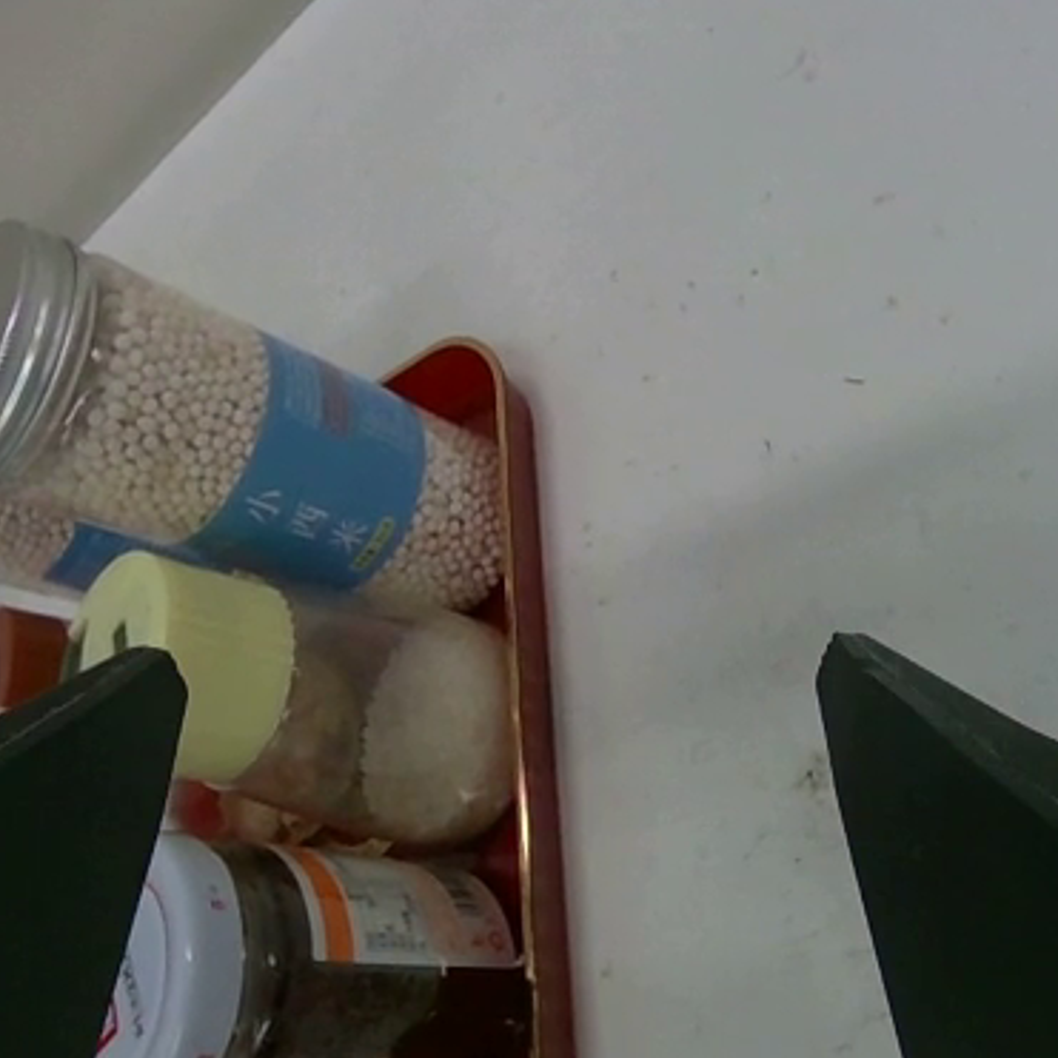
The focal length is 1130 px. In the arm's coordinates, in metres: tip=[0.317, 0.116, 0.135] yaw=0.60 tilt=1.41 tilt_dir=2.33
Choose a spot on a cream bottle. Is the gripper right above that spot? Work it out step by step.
Cream bottle: pixel (292, 685)
Where the gripper would land: (915, 805)
Error right in the image ~ -0.101 m
Error up in the image ~ 0.030 m
Image right, in the arm's axes = (cos(yaw), sin(yaw)) = (cos(0.60), sin(0.60)) = (0.825, 0.565)
Image up, in the arm's axes = (-sin(yaw), cos(yaw)) = (-0.565, 0.825)
Move = error right * image right + error up * image up = -0.101 * (0.825, 0.565) + 0.030 * (-0.565, 0.825) = (-0.100, -0.032) m
Target = tip + move = (0.317, 0.116) + (-0.100, -0.032) = (0.217, 0.084) m
Length of the move = sqrt((-0.100)**2 + (-0.032)**2) = 0.105 m
Lined up (within 0.02 m)? 0.105 >= 0.02, so no
